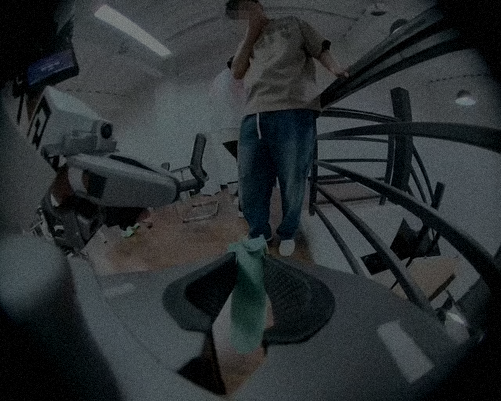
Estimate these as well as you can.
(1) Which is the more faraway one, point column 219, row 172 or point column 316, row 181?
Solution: point column 219, row 172
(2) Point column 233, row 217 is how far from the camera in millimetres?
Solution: 1285 mm
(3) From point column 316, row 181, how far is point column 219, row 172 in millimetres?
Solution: 1925 mm
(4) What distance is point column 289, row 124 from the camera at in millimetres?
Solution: 473 mm
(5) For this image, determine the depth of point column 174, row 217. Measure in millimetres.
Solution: 1472 mm
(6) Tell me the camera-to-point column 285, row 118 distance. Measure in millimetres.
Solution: 467 mm
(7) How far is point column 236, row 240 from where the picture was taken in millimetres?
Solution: 948 mm
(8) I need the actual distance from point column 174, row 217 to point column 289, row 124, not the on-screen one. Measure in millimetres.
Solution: 1703 mm
